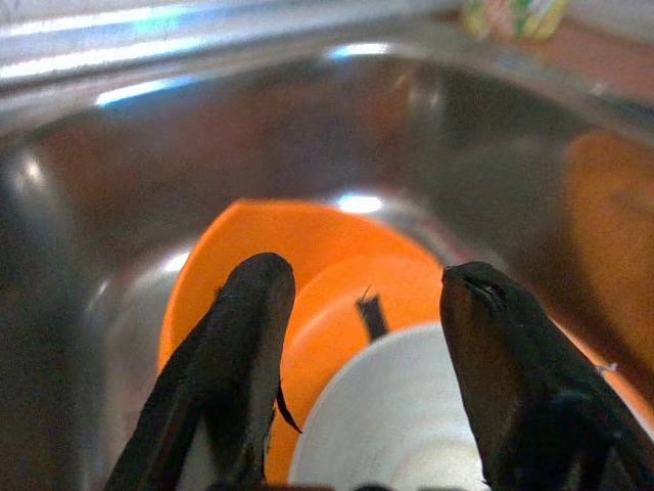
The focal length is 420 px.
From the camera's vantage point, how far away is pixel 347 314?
10.86 inches

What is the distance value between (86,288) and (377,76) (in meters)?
0.257

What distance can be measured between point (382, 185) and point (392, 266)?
9.8cm

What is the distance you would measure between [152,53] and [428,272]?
0.254 metres

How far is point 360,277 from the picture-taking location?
28.9cm

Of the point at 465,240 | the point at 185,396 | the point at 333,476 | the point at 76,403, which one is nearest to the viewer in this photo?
the point at 185,396

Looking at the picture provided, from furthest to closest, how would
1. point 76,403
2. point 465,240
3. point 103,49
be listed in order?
point 465,240 → point 103,49 → point 76,403

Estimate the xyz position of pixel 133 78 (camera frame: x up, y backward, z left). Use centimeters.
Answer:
(11.2, -26.9, 13.0)

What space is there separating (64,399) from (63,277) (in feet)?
0.242

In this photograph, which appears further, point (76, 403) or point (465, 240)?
point (465, 240)

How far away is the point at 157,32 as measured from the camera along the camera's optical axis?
30.0cm

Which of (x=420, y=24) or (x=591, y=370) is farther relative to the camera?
(x=420, y=24)

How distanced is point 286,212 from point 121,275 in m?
0.131

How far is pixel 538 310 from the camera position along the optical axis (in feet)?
0.250

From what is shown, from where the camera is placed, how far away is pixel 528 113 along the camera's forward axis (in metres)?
0.268

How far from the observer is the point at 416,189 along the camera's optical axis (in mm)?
363

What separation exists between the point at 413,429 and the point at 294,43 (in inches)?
10.93

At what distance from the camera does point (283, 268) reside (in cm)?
9.5

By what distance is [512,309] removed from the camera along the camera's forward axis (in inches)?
2.99

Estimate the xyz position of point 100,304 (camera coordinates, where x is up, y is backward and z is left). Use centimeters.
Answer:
(-3.8, -27.9, 15.7)

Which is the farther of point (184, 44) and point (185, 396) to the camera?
point (184, 44)

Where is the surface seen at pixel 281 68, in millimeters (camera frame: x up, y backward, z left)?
(130, -296, 36)

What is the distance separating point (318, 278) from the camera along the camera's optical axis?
282 mm
